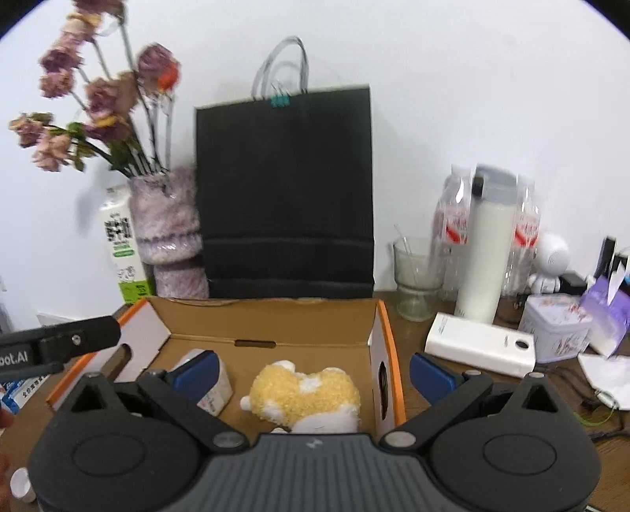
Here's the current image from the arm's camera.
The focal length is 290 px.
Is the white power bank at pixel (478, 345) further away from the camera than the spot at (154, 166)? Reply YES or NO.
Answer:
NO
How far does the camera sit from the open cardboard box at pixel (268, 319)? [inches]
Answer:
about 14.4 inches
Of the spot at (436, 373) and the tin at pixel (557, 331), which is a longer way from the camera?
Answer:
the tin at pixel (557, 331)
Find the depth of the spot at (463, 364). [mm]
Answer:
about 324 millimetres
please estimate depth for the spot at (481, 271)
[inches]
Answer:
about 13.3 inches
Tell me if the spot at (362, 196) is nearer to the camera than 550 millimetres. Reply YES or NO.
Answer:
YES
